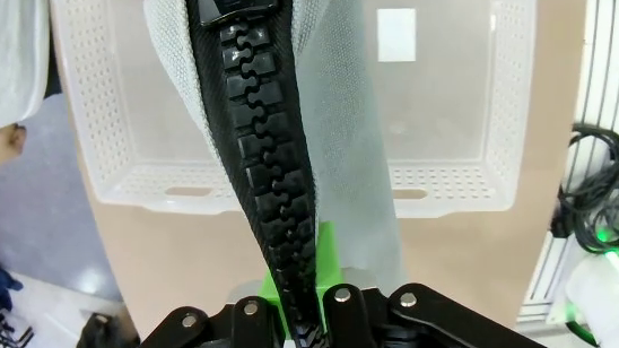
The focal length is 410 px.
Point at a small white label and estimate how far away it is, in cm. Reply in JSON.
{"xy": [395, 23], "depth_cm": 36.6}
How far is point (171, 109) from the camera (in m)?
0.44
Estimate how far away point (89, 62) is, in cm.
38.7
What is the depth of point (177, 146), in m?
0.45
